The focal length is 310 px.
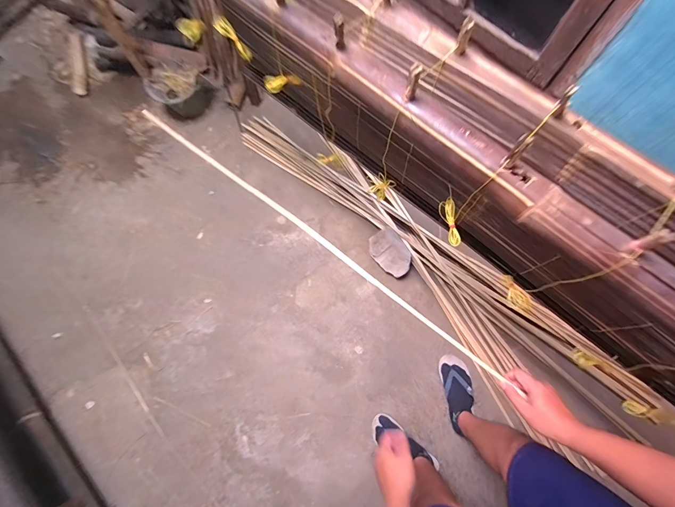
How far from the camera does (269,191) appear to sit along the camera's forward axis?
56.30 inches

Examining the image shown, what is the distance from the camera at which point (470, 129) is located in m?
0.466

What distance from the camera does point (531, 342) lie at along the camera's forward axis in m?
1.157

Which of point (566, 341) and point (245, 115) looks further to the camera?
point (245, 115)

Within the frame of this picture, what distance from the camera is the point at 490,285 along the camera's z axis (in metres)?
1.243

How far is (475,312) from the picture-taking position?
121.3cm

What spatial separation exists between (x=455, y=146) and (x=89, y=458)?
65.65 inches

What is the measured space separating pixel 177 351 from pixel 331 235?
820 mm

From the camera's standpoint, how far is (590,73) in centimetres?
67.2

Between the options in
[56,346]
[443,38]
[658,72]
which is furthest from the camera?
[56,346]

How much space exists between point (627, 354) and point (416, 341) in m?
0.673

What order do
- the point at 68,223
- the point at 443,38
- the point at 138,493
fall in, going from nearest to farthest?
the point at 443,38
the point at 138,493
the point at 68,223

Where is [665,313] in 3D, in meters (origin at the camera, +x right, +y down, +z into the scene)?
(0.417, 0.076, 0.394)

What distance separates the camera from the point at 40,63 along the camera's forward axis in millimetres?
1722

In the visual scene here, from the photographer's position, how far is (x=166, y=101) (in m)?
1.440

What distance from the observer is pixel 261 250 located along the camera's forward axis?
1385 millimetres

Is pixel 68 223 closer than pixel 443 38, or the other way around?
pixel 443 38

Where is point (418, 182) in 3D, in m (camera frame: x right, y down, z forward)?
(0.199, -0.173, 0.759)

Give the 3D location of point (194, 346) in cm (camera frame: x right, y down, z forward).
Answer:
(-61.0, 39.7, 131.5)

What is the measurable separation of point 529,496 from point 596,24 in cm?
92.0

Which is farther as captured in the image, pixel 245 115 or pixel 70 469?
pixel 245 115

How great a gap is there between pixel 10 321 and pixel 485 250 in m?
1.906

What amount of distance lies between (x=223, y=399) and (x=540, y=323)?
1271mm
